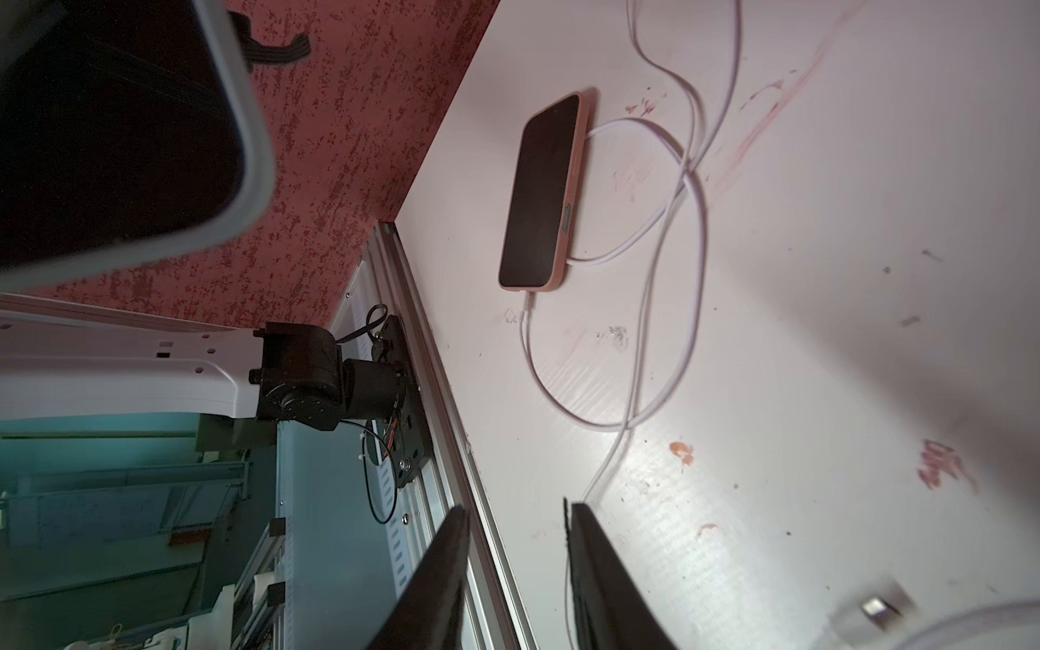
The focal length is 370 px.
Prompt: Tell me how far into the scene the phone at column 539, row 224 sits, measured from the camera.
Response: 29.3 centimetres

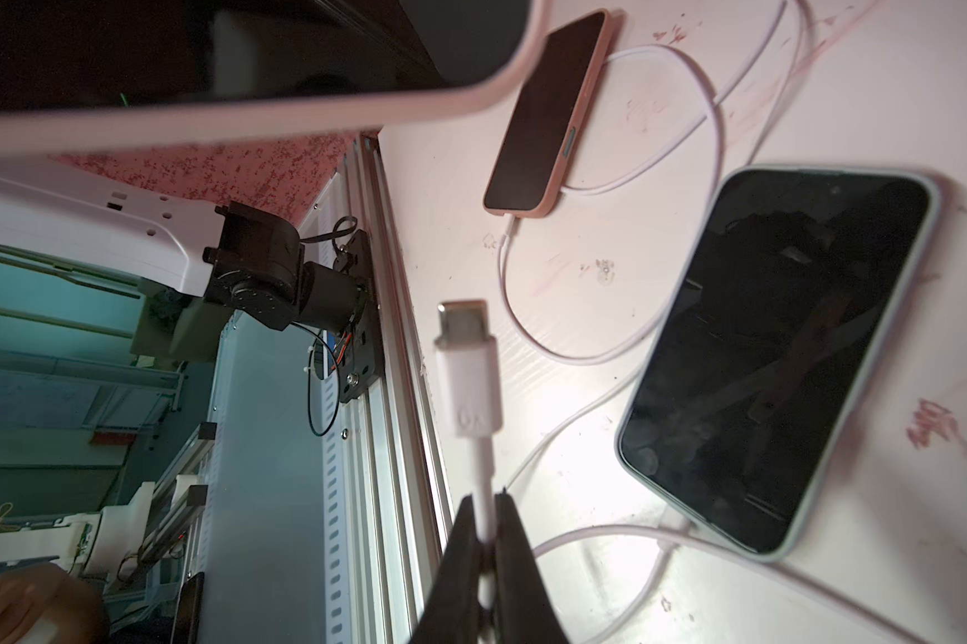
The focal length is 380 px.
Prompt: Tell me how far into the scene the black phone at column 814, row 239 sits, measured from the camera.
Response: 15.5 centimetres

